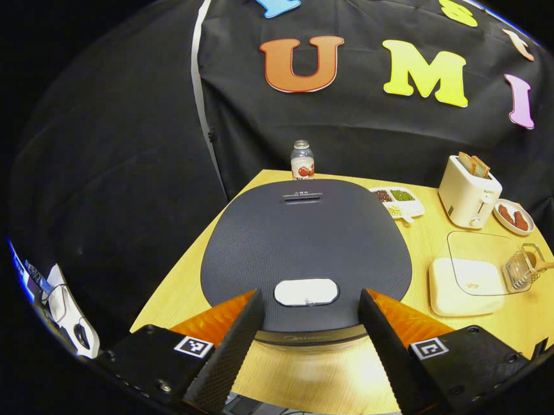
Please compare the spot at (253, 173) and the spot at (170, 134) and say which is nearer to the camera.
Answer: the spot at (170, 134)
